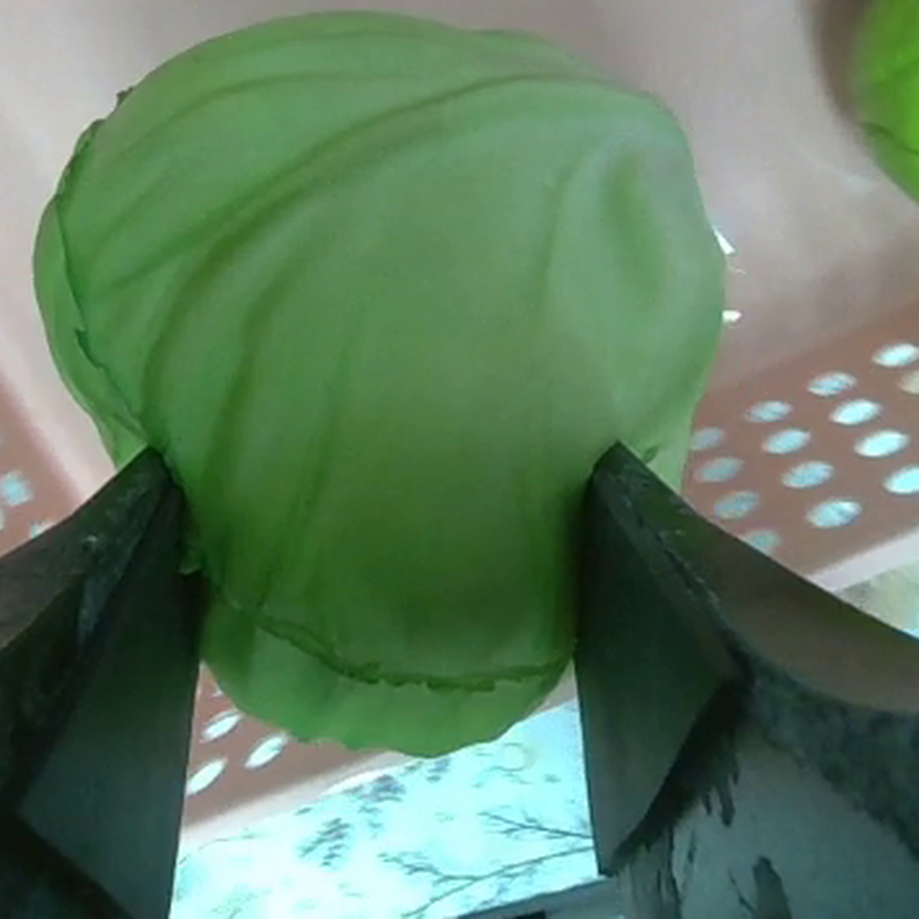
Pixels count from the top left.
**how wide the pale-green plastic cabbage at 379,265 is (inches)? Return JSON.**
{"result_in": 2.6}

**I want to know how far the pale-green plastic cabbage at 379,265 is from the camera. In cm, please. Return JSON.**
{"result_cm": 11.5}

